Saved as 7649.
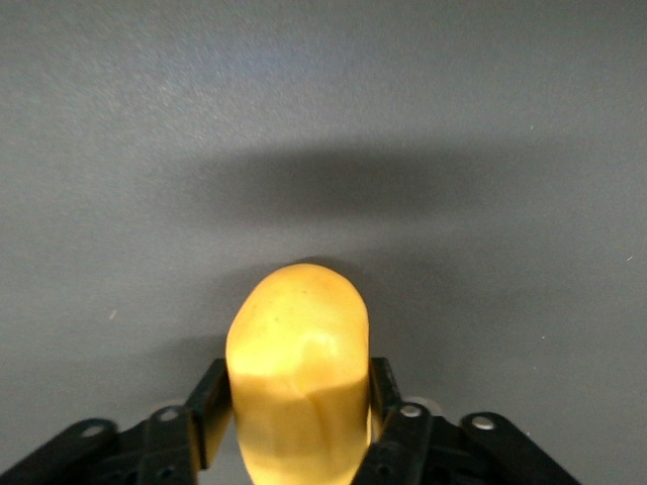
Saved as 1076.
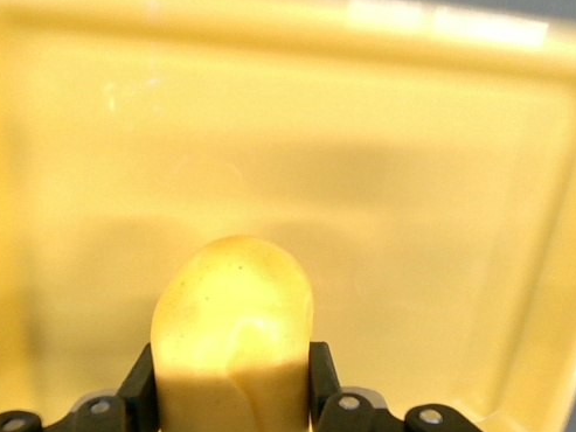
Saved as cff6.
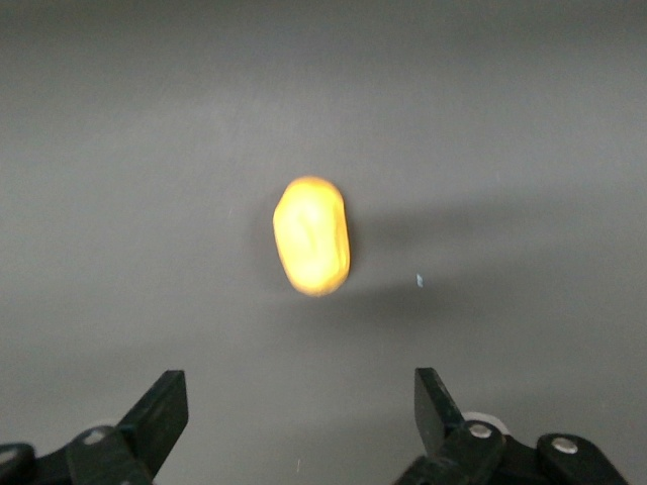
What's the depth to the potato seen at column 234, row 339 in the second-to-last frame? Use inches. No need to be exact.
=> About 5 inches.
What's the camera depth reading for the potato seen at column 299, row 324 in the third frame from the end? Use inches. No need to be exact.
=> It's roughly 5 inches from the lens.
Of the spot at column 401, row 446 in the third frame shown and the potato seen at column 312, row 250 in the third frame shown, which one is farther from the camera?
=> The spot at column 401, row 446 in the third frame shown sits farther back.
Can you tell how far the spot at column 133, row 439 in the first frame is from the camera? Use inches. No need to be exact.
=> Maybe 4 inches.
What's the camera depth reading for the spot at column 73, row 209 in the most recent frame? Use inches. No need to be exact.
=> I'd say 14 inches.
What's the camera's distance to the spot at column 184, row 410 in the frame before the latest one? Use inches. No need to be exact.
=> Its depth is about 5 inches.
